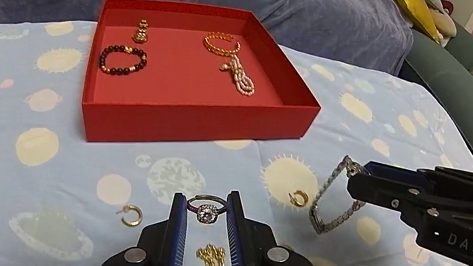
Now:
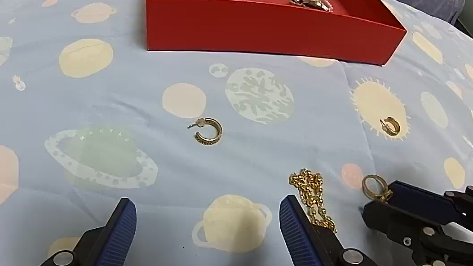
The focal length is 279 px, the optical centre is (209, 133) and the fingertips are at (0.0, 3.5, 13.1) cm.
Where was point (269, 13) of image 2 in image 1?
[188, 111]
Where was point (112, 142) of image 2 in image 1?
[59, 224]
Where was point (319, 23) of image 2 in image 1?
[234, 114]
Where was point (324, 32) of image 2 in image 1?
[240, 119]
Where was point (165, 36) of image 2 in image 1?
[100, 131]
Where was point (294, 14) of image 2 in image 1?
[211, 110]
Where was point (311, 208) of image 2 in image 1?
out of view
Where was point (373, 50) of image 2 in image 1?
[289, 127]
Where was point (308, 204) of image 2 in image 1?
out of view
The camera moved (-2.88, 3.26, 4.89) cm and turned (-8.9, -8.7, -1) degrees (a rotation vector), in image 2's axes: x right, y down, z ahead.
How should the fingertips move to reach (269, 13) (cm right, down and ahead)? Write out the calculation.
In image 1: (188, 111)
Lens distortion: too large to triangulate
Depth ≈ 18.9 cm
Right of the camera ≈ 4.5 cm
Down from the camera ≈ -8.9 cm
Offset = (right, down, depth) − fingertips = (4.5, -8.9, 18.9) − (0.0, 3.5, 13.1) = (4.5, -12.4, 5.8) cm
Between the fingers? no
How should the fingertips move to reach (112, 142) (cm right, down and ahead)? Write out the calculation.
In image 1: (59, 224)
Lens distortion: too large to triangulate
Depth ≈ 16.2 cm
Right of the camera ≈ -5.9 cm
Down from the camera ≈ 0.5 cm
Offset = (right, down, depth) − fingertips = (-5.9, 0.5, 16.2) − (0.0, 3.5, 13.1) = (-5.9, -3.0, 3.1) cm
Between the fingers? no
